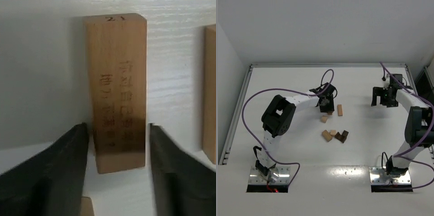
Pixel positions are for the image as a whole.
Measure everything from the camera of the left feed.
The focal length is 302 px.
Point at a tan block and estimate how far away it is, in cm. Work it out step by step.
Location: (114, 75)
Edge pixels: (90, 95), (146, 90)
Size in pixels = √((146 − 90)² + (95 − 90)²) = 56 px
Real size ≈ 2.5 cm
Distance = focal length × real size / size in pixels = 302 × 2.5 / 56 = 13.5 cm
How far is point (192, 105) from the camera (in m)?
0.162
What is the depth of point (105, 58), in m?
0.124
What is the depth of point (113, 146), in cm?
14.3
